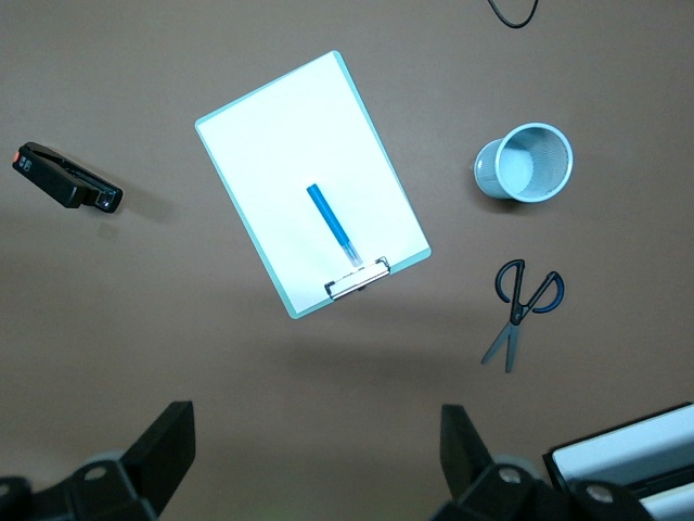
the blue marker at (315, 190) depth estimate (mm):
570
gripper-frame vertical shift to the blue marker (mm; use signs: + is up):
+109
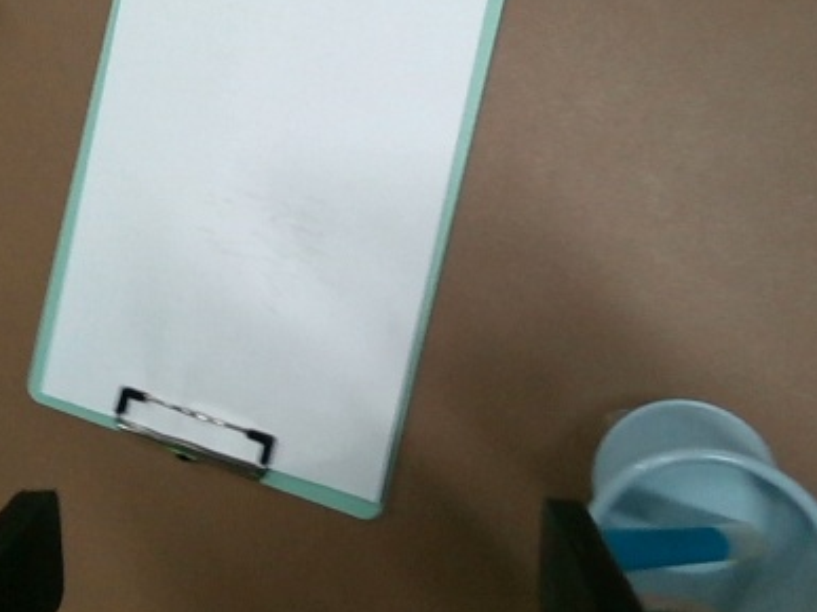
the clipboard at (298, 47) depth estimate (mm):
439
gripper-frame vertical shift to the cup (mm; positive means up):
-101
